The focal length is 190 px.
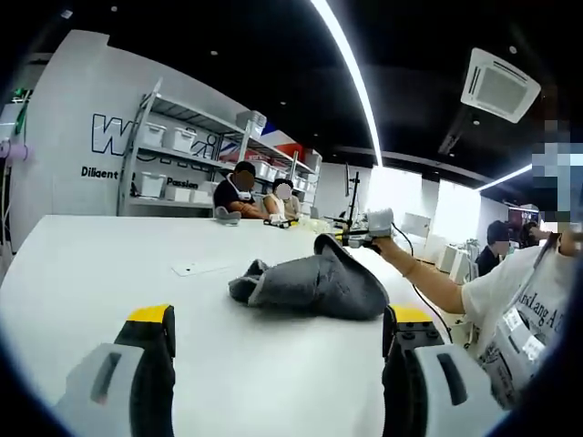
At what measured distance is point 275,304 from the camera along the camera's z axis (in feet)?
1.128

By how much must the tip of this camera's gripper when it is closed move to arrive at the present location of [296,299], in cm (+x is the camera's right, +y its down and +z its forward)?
(2.1, 8.1, 17.7)

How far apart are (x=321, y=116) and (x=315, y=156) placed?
1684 mm

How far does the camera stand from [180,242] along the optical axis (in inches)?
22.27

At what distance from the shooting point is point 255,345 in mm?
220

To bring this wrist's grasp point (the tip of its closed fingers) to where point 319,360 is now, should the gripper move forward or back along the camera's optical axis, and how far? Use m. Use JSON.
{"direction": "forward", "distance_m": 0.082}

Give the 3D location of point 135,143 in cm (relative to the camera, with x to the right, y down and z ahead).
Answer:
(-142.9, -73.7, 130.1)

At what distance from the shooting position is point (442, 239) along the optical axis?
14.717ft

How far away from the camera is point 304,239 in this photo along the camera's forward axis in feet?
3.461

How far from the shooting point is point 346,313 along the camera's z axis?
12.60 inches

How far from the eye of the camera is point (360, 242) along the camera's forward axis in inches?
19.01

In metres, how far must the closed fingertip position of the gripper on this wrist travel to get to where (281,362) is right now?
0.148

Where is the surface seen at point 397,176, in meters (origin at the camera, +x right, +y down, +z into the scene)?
(3.579, -1.425, 5.271)

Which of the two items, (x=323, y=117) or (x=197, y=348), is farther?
(x=323, y=117)

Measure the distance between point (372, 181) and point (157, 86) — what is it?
6.070 m

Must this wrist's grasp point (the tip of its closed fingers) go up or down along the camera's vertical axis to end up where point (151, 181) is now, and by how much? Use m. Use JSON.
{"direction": "up", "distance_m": 0.485}

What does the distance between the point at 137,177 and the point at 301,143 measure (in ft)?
15.026

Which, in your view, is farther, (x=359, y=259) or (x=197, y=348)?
(x=359, y=259)

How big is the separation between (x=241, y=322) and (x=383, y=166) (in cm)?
644.2

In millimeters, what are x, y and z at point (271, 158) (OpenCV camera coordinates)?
(-328, -1398, 4183)

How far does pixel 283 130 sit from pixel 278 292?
4.877m

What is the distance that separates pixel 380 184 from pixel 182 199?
5.604m

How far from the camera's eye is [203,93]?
236.6 centimetres

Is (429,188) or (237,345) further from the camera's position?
(429,188)

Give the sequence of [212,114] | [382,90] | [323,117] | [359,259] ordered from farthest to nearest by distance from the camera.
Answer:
[323,117]
[212,114]
[382,90]
[359,259]

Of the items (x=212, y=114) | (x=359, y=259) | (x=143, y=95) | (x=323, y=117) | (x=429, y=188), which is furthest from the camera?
(x=429, y=188)

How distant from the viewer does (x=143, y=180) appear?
5.342ft
